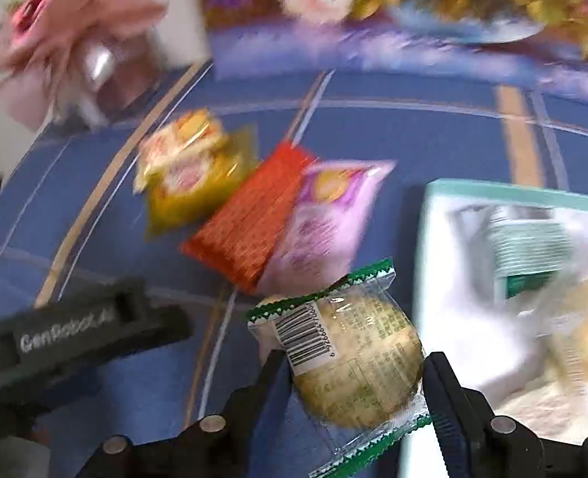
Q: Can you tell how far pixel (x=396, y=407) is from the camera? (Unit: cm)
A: Roughly 10.2 cm from the viewpoint.
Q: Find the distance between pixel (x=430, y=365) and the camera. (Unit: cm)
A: Maybe 9.8 cm.
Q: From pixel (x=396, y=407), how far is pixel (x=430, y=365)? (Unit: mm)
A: Around 19 mm, point to point.
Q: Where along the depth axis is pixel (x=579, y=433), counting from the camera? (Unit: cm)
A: I'd say 11.1 cm.
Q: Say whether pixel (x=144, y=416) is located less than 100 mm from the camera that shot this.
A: no
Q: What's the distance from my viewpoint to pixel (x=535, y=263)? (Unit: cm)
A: Maybe 15.9 cm.
